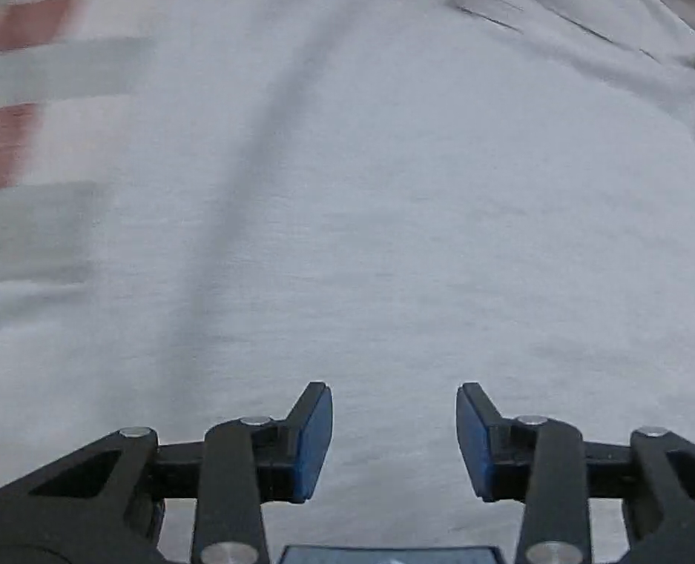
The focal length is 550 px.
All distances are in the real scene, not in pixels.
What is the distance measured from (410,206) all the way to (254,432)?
0.594 feet

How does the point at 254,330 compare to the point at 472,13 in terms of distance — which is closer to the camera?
the point at 254,330

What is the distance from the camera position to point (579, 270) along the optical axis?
258 millimetres

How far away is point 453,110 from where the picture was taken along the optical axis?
1.027 feet

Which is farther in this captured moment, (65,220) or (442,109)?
(442,109)

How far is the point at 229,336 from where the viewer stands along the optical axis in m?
0.208

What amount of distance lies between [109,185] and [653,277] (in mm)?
280

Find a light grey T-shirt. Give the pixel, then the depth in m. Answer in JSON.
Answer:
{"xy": [382, 164], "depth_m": 0.277}

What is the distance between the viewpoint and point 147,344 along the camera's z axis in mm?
199

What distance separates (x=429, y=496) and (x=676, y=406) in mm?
131

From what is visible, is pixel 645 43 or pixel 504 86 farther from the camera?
pixel 645 43

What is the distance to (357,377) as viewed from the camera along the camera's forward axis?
0.678 feet

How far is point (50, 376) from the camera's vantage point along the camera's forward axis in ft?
0.605

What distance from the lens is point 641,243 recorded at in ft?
0.916

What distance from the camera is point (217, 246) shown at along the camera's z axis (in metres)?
0.231

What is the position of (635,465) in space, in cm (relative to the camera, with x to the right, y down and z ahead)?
(5.0, 3.2, 8.4)

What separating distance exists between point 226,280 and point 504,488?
154 millimetres

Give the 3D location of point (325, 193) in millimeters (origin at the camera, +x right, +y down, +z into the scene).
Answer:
(-11, -42, 259)
